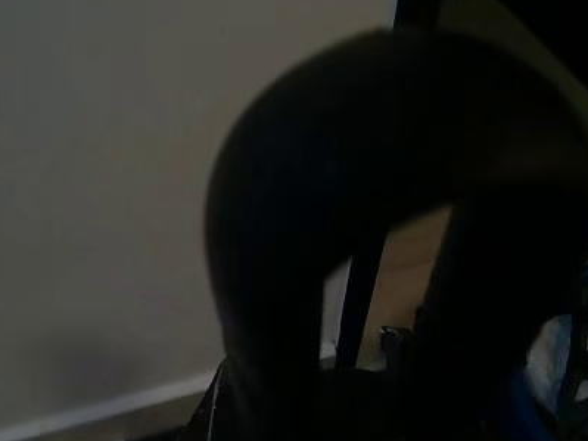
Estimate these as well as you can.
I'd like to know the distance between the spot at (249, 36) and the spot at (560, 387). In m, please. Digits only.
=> 0.413
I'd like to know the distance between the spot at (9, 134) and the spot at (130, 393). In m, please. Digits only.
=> 0.364
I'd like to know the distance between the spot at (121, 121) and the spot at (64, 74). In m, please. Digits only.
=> 0.050
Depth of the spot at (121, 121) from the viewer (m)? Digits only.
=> 0.411
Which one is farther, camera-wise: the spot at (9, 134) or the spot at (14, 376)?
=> spot at (14, 376)
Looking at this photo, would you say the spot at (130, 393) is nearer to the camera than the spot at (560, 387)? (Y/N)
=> N
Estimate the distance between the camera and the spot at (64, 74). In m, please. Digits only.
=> 0.376
